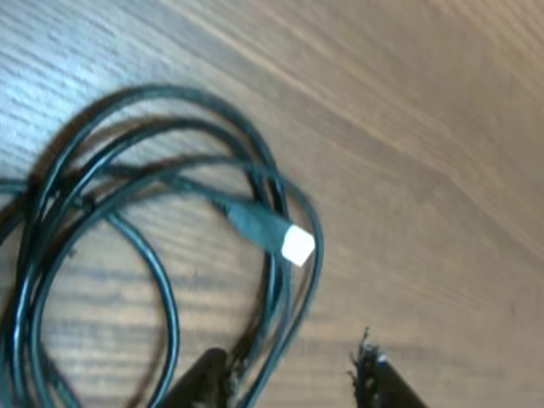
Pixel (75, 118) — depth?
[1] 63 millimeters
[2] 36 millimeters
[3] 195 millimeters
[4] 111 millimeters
[3]
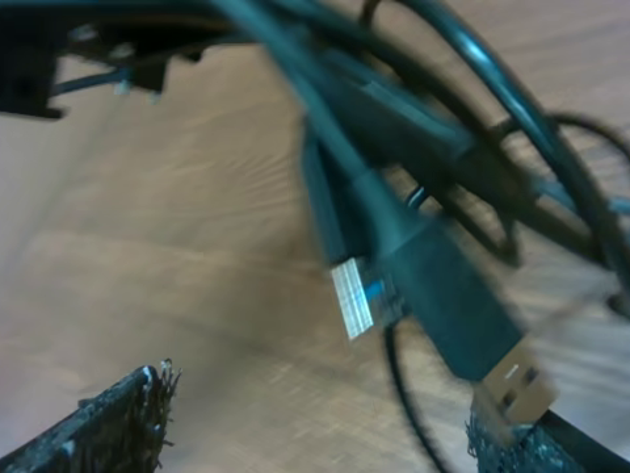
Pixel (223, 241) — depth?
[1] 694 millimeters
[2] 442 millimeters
[2]
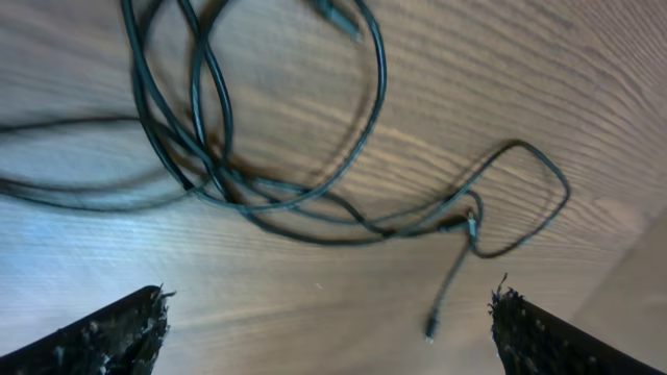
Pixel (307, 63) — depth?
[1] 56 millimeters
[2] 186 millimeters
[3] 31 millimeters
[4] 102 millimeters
[2]
